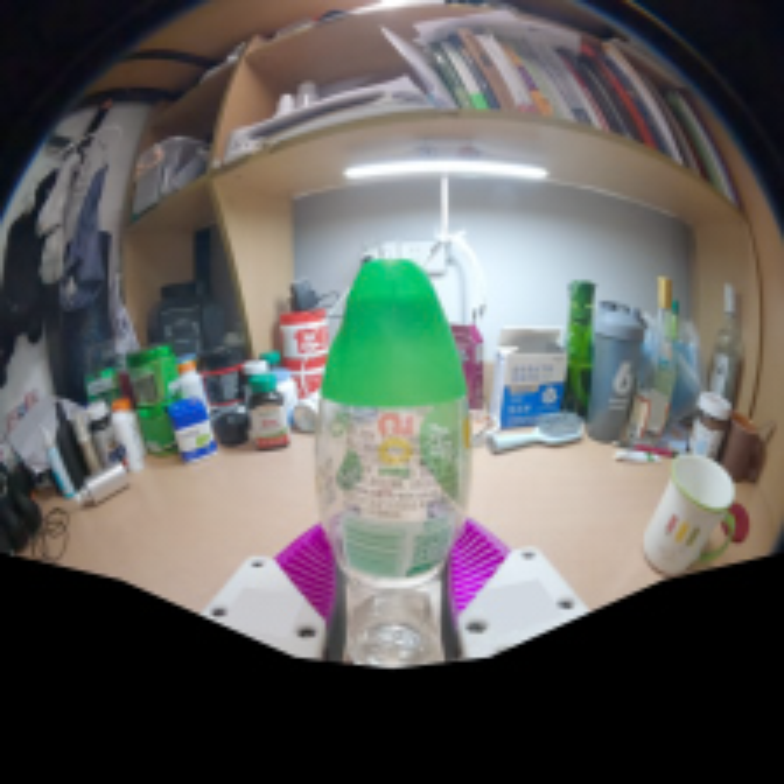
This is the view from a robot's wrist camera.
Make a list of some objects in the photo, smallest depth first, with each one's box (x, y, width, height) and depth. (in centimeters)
gray shaker bottle: [588, 301, 56, 140], 34.6 cm
blue and white container: [168, 399, 49, 63], 37.0 cm
green glass bottle: [564, 280, 31, 136], 42.8 cm
blue and white box: [490, 326, 77, 104], 45.6 cm

